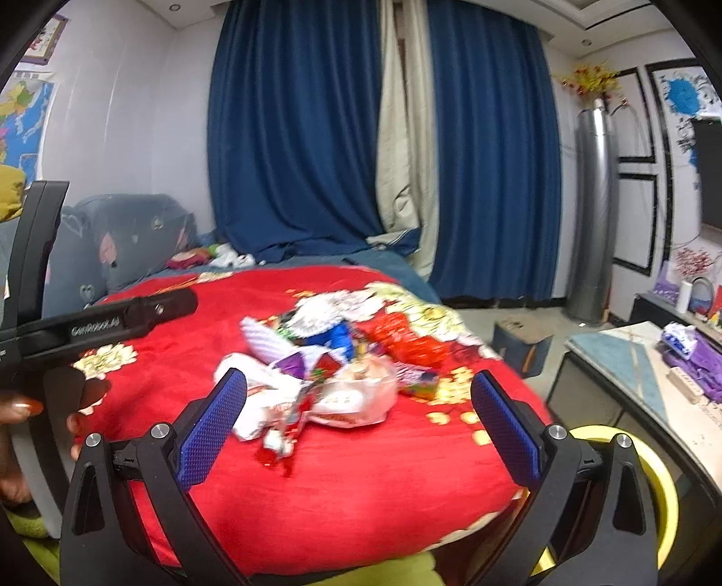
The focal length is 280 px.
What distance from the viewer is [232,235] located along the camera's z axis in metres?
1.55

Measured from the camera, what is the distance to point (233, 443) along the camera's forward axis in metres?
0.20

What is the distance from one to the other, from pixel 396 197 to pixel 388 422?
1.61 meters

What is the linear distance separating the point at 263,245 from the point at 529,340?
152.7cm

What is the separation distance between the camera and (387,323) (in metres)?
0.38

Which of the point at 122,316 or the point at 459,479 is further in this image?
the point at 459,479

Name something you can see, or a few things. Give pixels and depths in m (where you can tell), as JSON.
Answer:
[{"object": "low table", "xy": [641, 374]}, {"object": "tall silver column", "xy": [591, 212]}, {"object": "small box", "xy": [519, 343], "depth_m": 1.130}, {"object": "yellow-rimmed bin", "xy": [666, 496]}]

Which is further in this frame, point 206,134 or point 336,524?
point 206,134

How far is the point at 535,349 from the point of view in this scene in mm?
1108

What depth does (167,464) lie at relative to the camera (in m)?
0.05

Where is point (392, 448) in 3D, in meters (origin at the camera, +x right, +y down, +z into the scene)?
(0.028, 0.132, 0.213)

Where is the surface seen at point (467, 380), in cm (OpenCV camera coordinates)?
(13.2, 10.3, 30.9)

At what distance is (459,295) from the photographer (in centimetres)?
201.0

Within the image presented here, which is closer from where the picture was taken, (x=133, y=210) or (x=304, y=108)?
(x=133, y=210)

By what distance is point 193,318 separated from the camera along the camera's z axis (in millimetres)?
456

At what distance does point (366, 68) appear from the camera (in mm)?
1388

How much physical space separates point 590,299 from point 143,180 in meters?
3.67

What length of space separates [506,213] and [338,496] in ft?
6.87
